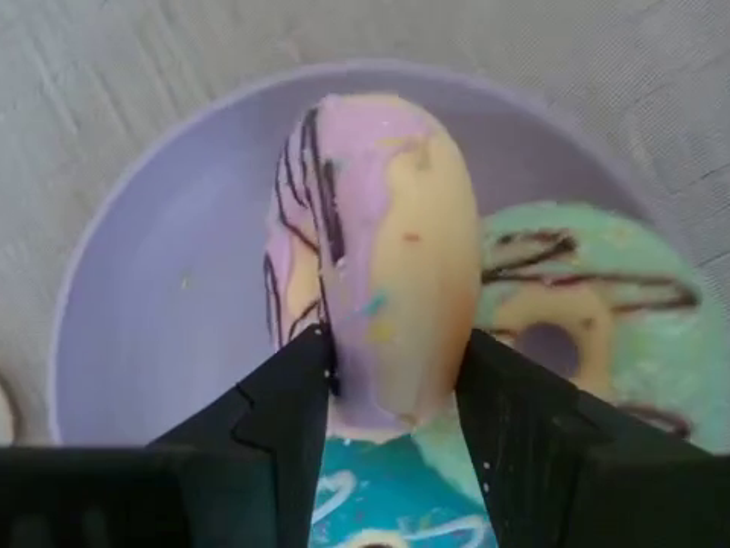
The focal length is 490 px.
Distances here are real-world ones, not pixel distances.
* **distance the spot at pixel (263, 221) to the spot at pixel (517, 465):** 11.8cm
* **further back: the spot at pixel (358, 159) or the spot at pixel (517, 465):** the spot at pixel (358, 159)
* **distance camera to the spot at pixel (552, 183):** 15.2cm
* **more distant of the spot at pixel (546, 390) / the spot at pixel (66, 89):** the spot at pixel (66, 89)
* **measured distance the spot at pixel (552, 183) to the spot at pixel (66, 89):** 17.3cm
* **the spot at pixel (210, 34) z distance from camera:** 17.1cm
